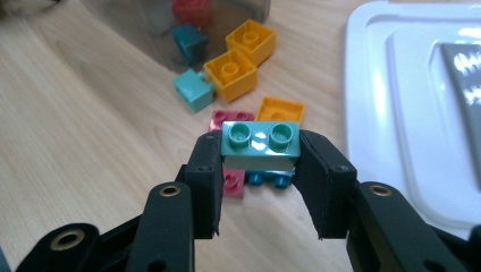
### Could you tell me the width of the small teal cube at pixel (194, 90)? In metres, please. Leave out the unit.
0.022

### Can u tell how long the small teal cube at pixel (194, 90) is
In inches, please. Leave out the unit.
1.4

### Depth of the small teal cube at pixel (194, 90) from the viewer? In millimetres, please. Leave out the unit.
195

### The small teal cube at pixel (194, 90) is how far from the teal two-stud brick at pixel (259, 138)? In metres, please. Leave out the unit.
0.113

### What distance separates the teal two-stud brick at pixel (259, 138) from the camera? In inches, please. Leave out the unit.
3.8

